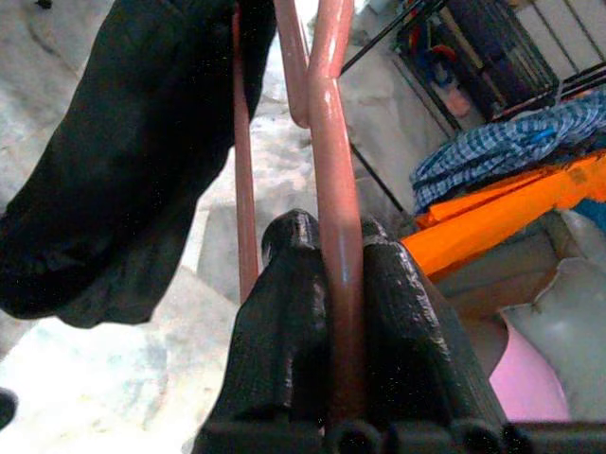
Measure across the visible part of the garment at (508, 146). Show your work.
Real size ≈ 8.2 cm
Edges: (499, 123), (519, 170)
Size in pixels = sqrt((519 - 499)^2 + (170 - 123)^2) = 51 px
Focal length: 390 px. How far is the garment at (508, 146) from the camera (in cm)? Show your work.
Distance from the camera = focal length * real size / size in pixels = 390 * 8.2 / 51 = 62.7 cm
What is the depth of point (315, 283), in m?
0.07
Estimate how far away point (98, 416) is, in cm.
66.5
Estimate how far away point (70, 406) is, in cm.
64.8
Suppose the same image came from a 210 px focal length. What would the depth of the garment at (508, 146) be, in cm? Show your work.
Distance from the camera = focal length * real size / size in pixels = 210 * 8.2 / 51 = 33.8 cm
